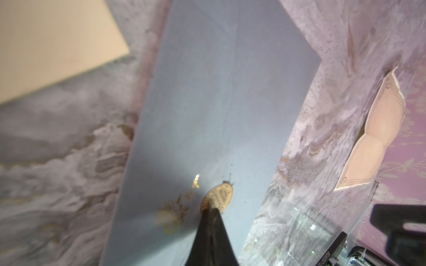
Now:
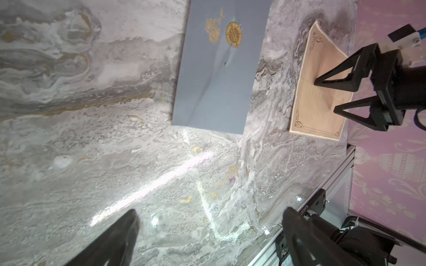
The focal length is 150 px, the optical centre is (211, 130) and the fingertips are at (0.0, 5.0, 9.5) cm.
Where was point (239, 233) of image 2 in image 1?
out of view
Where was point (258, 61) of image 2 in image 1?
[330, 127]
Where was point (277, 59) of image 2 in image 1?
[347, 119]
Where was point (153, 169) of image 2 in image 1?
out of view
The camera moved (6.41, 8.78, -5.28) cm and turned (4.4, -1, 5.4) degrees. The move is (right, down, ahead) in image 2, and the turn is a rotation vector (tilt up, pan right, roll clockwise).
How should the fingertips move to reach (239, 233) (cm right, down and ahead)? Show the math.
Same point in image 1: out of view, so can't triangulate
Depth ≈ 25.9 cm
Right of the camera ≈ 4.9 cm
Down from the camera ≈ 16.8 cm
From the fingertips = (right, down, depth) - fingertips = (4.9, 16.8, 25.9) - (0.0, 5.0, 9.5) = (4.9, 11.8, 16.4) cm
Between the fingers? no
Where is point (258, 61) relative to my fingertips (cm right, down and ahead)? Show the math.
Same point in image 1: (330, 127)
Lens distortion: small
Without the rotation = (330, 127) rotated by (-4.4, 1, -5.4) degrees = (334, 127)
Disparity in x = 334 - 258 = 76 px
Pixels from centre = 334 - 211 = 123 px
Depth = (focal length · move right - pixels from centre · move ahead) / disparity = (150 · 6.41 - 123 · (-5.28)) / 76 = (961.5 - (-649.44)) / 76 = 1610.94 / 76 = 21.2 cm
Right of the camera ≈ 6.7 cm
Down from the camera ≈ -9.2 cm
From the fingertips = (right, down, depth) - fingertips = (6.7, -9.2, 21.2) - (0.0, 5.0, 9.5) = (6.7, -14.2, 11.7) cm
Between the fingers? no
